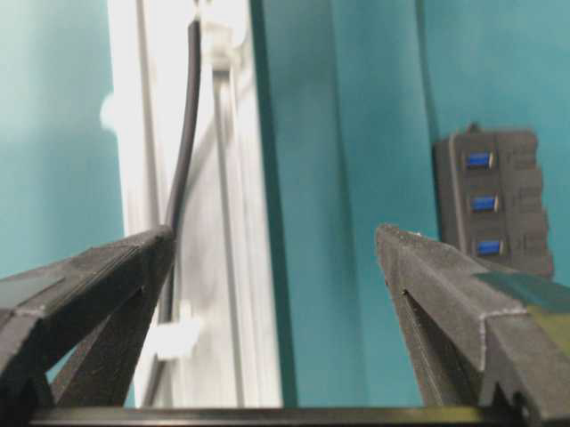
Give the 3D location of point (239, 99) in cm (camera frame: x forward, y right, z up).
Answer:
(26.5, -1.9, 5.6)

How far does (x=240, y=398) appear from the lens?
24.6cm

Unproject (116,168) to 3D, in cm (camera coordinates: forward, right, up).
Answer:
(26.8, -7.6, 2.5)

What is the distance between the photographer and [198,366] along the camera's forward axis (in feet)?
0.798

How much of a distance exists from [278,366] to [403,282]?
0.132 m

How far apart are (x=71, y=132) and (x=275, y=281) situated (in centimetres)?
11.7

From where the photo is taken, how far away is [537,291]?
94 millimetres

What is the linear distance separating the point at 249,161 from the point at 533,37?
0.170 meters

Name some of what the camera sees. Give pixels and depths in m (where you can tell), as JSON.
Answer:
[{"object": "hub", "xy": [493, 201], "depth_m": 0.275}, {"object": "ring", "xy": [173, 342]}]

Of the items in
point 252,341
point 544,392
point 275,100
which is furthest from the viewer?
point 275,100

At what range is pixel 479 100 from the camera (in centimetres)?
29.8

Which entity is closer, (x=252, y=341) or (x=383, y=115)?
(x=252, y=341)

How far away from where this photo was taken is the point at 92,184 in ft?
0.874

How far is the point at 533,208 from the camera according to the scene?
10.96 inches

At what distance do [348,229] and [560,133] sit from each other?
12.5 centimetres

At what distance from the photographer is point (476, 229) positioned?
0.272 m

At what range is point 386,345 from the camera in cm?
28.0
